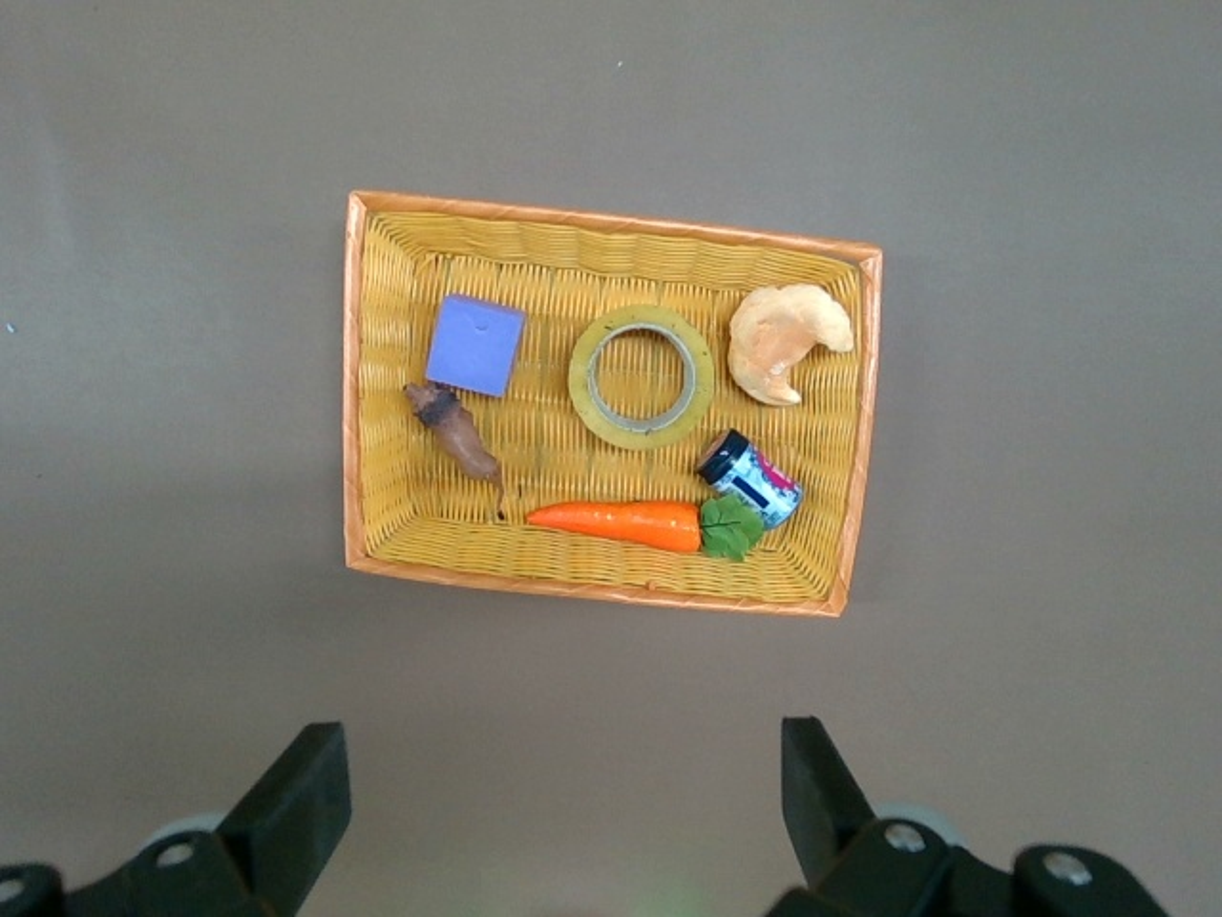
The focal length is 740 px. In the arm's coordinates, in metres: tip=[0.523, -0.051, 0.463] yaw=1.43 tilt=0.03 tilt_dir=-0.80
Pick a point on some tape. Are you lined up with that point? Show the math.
Tape: at (659, 430)
Going straight down, the gripper lands at: (605, 457)
Error right in the picture ≈ 0.044 m
Error up in the picture ≈ 0.025 m
Picture right, in the arm's axes = (cos(yaw), sin(yaw)) = (cos(1.43), sin(1.43)) = (0.140, 0.990)
Picture up, in the arm's axes = (-sin(yaw), cos(yaw)) = (-0.990, 0.140)
Move = error right * picture right + error up * picture up = 0.044 * (0.140, 0.990) + 0.025 * (-0.990, 0.140) = (-0.019, 0.047) m
Target = tip + move = (0.523, -0.051) + (-0.019, 0.047) = (0.504, -0.004) m
Length of the move = sqrt((-0.019)^2 + 0.047^2) = 0.051 m
Lined up (within 0.02 m)? 0.051 >= 0.02, so no
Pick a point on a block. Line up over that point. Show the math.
Block: at (478, 333)
Going straight down, the gripper lands at: (605, 457)
Error right in the picture ≈ -0.091 m
Error up in the picture ≈ 0.101 m
Picture right, in the arm's axes = (cos(yaw), sin(yaw)) = (cos(1.43), sin(1.43)) = (0.140, 0.990)
Picture up, in the arm's axes = (-sin(yaw), cos(yaw)) = (-0.990, 0.140)
Move = error right * picture right + error up * picture up = -0.091 * (0.140, 0.990) + 0.101 * (-0.990, 0.140) = (-0.113, -0.076) m
Target = tip + move = (0.523, -0.051) + (-0.113, -0.076) = (0.410, -0.127) m
Length of the move = sqrt((-0.113)^2 + (-0.076)^2) = 0.136 m
Lined up before moving (within 0.02 m)? 0.136 >= 0.02, so no
